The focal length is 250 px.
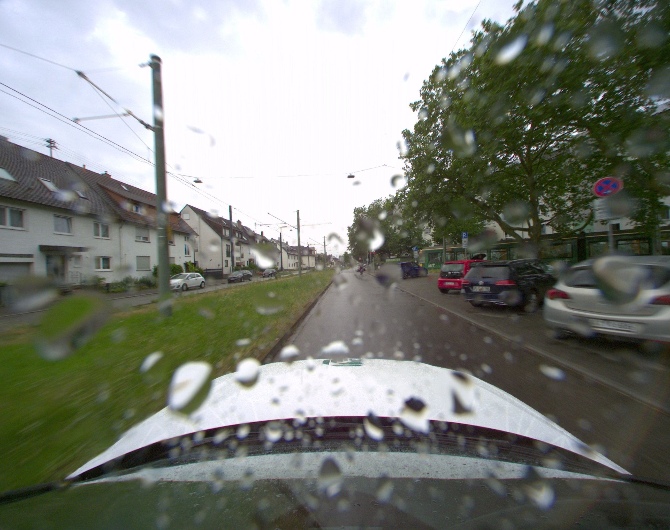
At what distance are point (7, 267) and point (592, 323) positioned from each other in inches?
1081

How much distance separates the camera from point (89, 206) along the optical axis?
69.3 ft

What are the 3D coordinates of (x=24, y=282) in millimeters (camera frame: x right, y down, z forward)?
(-20770, 1267, 16533)

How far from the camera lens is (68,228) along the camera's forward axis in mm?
19331

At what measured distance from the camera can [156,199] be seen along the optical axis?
659 centimetres

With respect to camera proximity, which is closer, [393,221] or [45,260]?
[45,260]

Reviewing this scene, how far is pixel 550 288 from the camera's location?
4545 mm

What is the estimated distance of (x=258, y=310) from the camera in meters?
7.14

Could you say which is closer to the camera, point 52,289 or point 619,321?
point 619,321

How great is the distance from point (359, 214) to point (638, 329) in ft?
240

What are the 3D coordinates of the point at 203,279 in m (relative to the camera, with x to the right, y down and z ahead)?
(-12.47, 1.40, 22.93)

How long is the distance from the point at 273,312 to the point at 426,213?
20576 millimetres

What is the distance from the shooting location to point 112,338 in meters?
4.96

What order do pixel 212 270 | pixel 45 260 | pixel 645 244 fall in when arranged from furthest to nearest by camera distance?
pixel 212 270, pixel 645 244, pixel 45 260

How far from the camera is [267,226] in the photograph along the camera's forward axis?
25.5 meters

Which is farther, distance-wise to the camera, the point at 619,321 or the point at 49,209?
the point at 49,209

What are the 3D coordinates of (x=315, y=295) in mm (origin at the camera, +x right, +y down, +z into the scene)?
(-1092, 1428, 11241)

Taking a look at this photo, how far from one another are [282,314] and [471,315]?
5208 mm

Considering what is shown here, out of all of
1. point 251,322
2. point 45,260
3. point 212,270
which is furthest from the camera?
point 212,270

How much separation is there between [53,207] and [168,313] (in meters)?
20.5

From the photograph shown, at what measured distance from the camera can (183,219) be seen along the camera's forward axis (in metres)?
42.1

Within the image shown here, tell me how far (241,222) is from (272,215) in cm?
3694

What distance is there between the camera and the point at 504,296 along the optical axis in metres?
6.65
